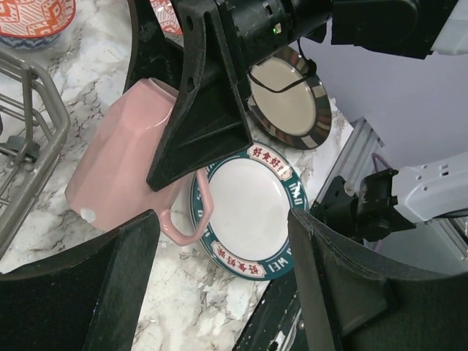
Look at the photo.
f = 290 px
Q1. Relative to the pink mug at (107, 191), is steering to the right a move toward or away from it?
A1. Away from

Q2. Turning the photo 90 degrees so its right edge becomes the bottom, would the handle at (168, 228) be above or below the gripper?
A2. Above

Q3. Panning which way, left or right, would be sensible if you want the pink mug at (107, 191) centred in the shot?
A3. Left

